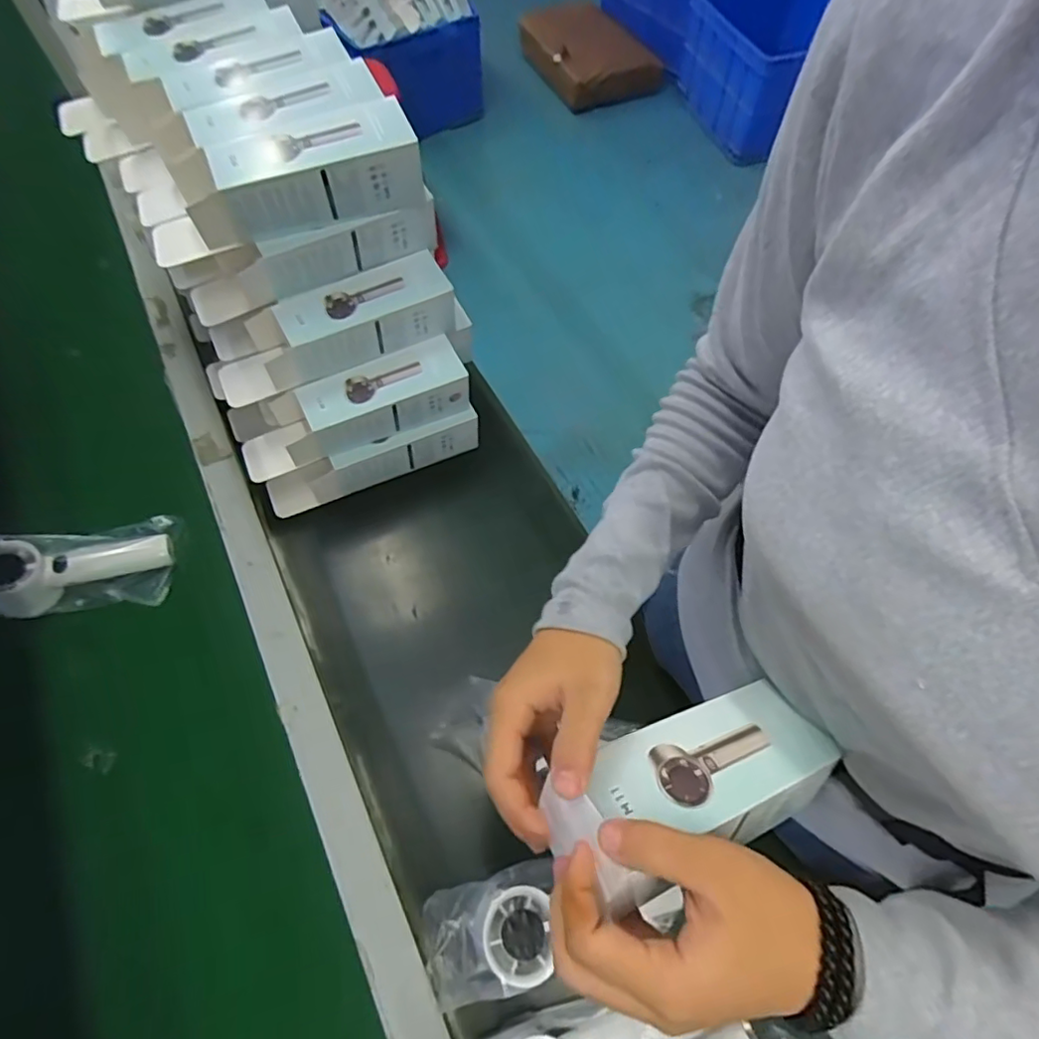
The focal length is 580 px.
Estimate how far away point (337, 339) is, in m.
0.54
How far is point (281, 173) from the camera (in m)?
0.46
